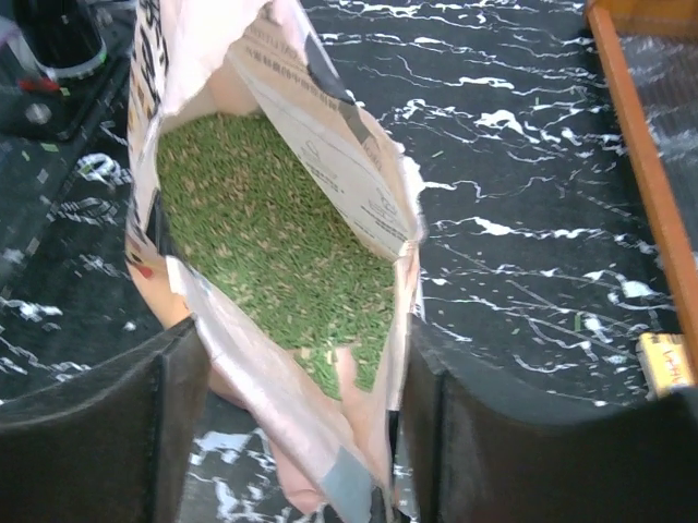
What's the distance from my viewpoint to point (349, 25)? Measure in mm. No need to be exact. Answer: About 510 millimeters.
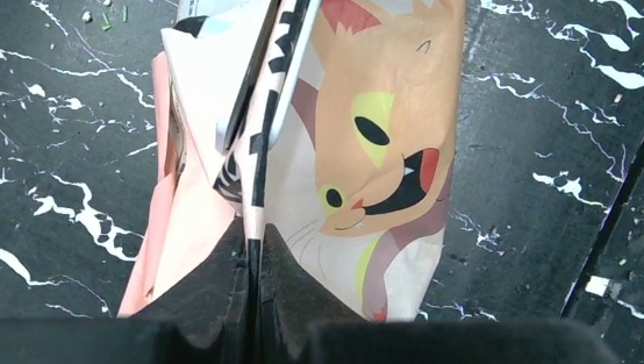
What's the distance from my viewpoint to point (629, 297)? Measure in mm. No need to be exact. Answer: About 285 millimeters.
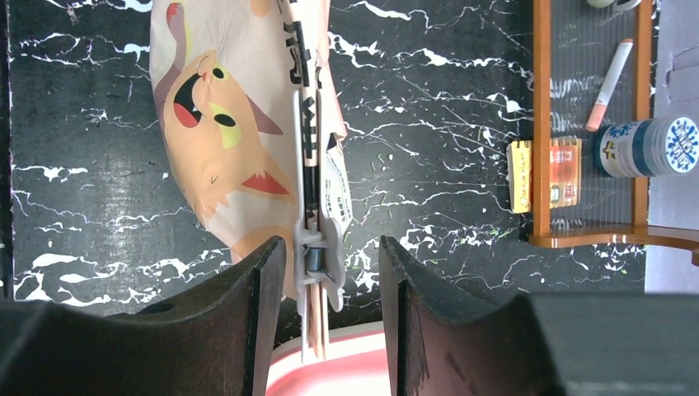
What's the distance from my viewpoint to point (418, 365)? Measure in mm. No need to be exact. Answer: About 71 millimeters.
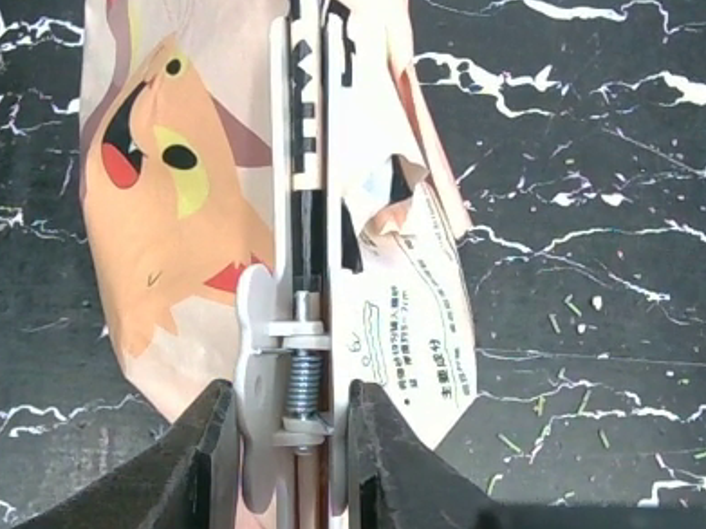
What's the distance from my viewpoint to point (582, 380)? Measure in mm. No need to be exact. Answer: About 317 millimeters.
